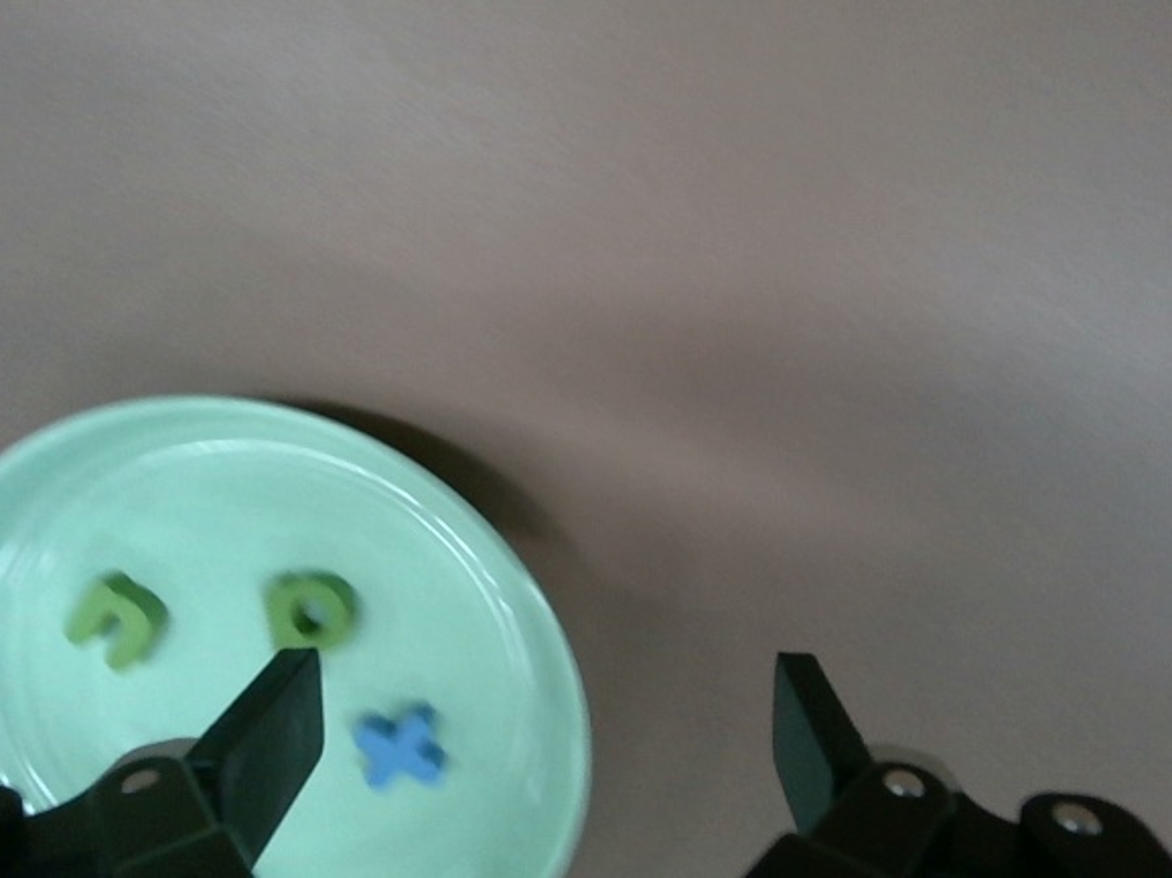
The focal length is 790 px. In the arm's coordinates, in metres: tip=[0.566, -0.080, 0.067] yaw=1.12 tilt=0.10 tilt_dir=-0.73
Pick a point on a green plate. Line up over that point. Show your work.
Green plate: at (209, 497)
Spot straight below the gripper: (568, 562)
Error right in the image ~ -0.106 m
Error up in the image ~ 0.023 m
Image right, in the arm's axes = (cos(yaw), sin(yaw)) = (cos(1.12), sin(1.12)) = (0.436, 0.900)
Image up, in the arm's axes = (-sin(yaw), cos(yaw)) = (-0.900, 0.436)
Move = error right * image right + error up * image up = -0.106 * (0.436, 0.900) + 0.023 * (-0.900, 0.436) = (-0.067, -0.085) m
Target = tip + move = (0.566, -0.080) + (-0.067, -0.085) = (0.499, -0.165) m
Distance to move = sqrt((-0.067)**2 + (-0.085)**2) = 0.108 m
Already lined up (within 0.02 m)? 0.108 >= 0.02, so no
